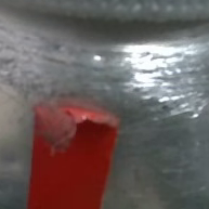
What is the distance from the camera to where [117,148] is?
5.6cm

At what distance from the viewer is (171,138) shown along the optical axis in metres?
0.058

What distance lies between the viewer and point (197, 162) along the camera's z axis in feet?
0.200

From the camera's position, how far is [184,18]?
5.4cm

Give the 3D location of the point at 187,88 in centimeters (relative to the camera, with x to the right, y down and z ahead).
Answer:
(1.0, -0.2, 5.7)

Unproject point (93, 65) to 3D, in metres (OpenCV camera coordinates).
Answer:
(-0.001, -0.005, 0.053)

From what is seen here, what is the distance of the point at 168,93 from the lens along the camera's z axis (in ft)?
0.184

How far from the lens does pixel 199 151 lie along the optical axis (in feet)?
0.199

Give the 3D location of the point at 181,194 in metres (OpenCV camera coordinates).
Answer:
(0.010, 0.012, 0.062)

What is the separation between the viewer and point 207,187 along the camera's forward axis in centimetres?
6.5

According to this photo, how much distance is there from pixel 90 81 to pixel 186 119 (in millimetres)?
14

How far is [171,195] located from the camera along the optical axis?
61 mm

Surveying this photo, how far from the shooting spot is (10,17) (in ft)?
0.174
